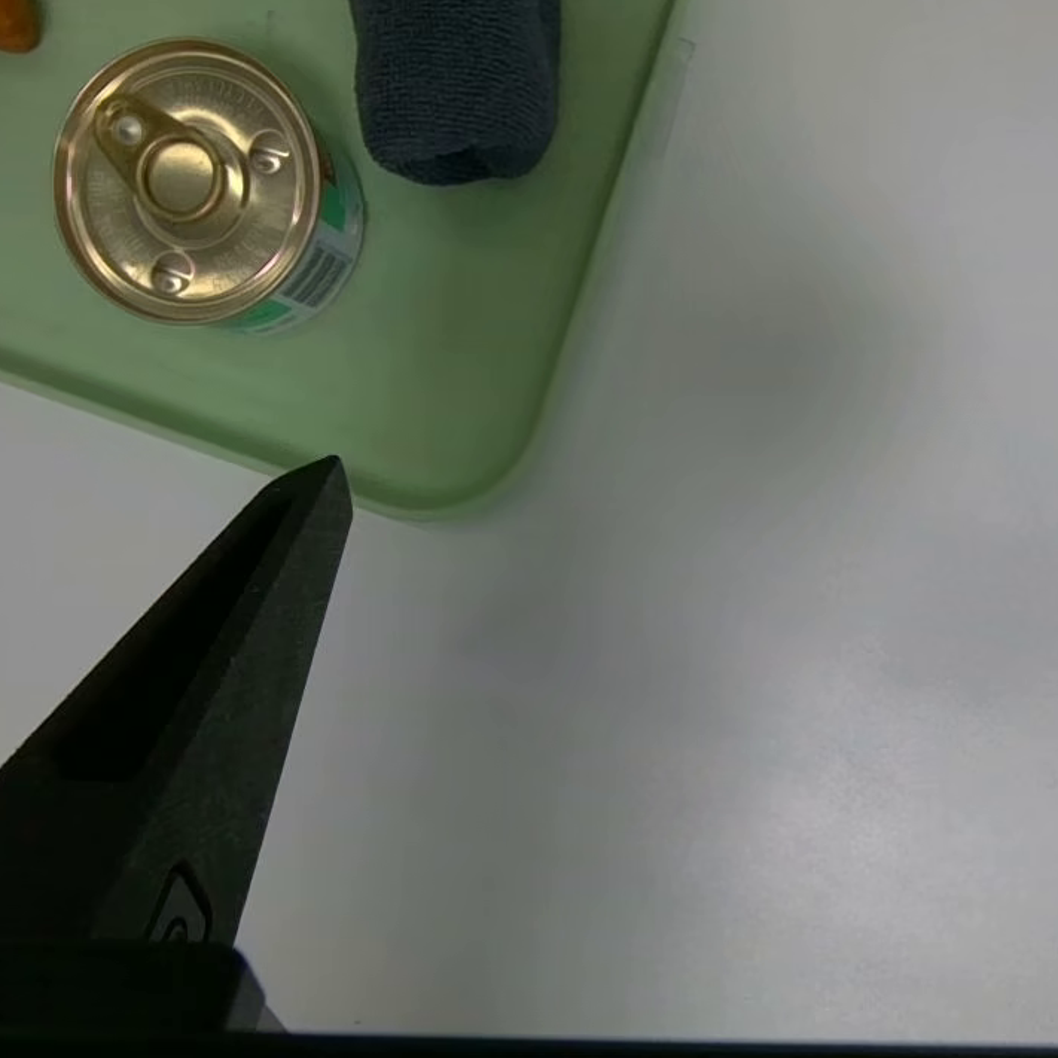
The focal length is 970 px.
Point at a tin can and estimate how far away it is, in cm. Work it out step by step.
Pixel: (212, 212)
Opposite edges: (192, 323), (227, 47)
Size in the image = √((227 − 192)² + (323 − 47)²) = 278 px
True size ≈ 6.4 cm
Depth = focal length × true size ÷ size in the image = 970 × 6.4 ÷ 278 = 22.3 cm
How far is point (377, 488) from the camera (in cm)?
26.1
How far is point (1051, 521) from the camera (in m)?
0.247
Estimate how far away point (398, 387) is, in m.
0.259
